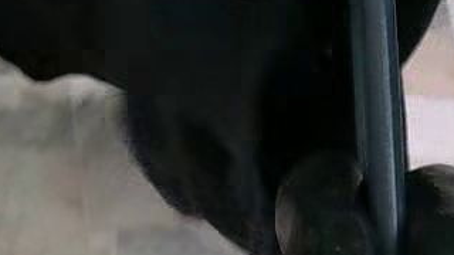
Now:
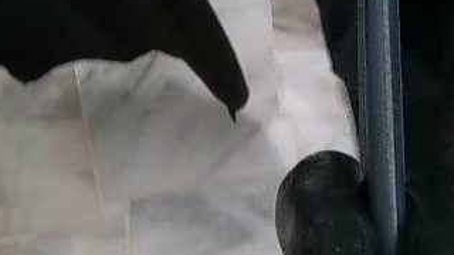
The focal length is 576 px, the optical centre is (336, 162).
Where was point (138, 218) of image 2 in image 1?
[125, 250]
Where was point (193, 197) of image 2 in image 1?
[182, 231]
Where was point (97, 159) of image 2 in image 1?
[87, 188]
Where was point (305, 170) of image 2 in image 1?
on the gripper
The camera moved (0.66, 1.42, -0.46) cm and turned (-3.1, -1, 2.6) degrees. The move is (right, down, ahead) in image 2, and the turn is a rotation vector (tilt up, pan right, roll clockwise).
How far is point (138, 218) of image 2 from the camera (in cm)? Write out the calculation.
Match in image 1: (125, 250)
Lens distortion: small
Corrected for the turn = (125, 250) rotated by (3.1, 1, -2.6) degrees = (141, 227)
Disparity in y = 227 - 218 = 9 px, too small to triangulate
Depth by eye ≈ 85.8 cm
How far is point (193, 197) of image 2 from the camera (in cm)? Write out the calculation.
Match in image 1: (182, 231)
Lens distortion: small
Corrected for the turn = (182, 231) rotated by (3.1, 1, -2.6) degrees = (196, 206)
Disparity in y = 206 - 197 = 9 px, too small to triangulate
Depth by eye ≈ 86.4 cm
